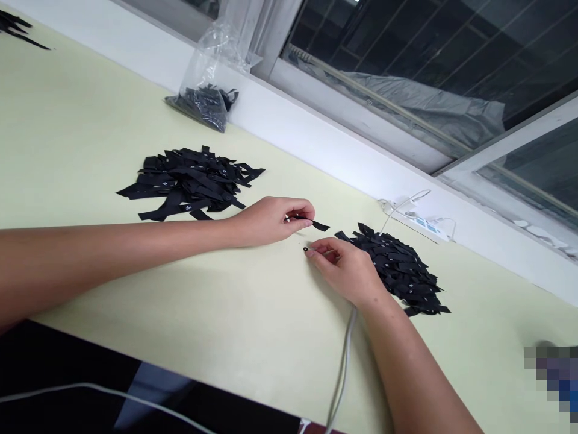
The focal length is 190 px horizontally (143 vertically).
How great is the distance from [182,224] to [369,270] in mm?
240

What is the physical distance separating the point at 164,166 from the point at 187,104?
0.890 feet

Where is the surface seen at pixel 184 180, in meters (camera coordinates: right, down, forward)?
(-0.166, -0.077, 0.303)

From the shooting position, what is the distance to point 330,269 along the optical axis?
0.273m

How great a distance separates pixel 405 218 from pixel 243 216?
1.728ft

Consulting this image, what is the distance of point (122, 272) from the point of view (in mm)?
174

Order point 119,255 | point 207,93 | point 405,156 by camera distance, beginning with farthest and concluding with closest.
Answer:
point 405,156 → point 207,93 → point 119,255

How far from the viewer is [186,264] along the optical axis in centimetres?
25.1

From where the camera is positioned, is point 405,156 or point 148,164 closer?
point 148,164

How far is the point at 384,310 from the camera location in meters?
0.227

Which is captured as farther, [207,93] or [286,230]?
[207,93]

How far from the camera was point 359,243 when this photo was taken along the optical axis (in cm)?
40.2

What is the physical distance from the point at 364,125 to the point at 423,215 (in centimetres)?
42.1

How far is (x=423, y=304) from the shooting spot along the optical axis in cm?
36.2

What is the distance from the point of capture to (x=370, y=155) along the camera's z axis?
0.547 meters

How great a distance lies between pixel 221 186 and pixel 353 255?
0.833 ft

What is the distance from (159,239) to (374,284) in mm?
250

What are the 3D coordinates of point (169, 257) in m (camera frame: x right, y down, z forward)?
(-0.117, 0.053, 0.188)

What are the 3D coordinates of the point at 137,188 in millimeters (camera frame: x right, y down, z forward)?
(-216, -54, 270)

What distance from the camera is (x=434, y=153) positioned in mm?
589

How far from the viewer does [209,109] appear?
45.6 centimetres

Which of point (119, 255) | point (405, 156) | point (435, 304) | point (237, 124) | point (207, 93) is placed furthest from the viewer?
point (405, 156)
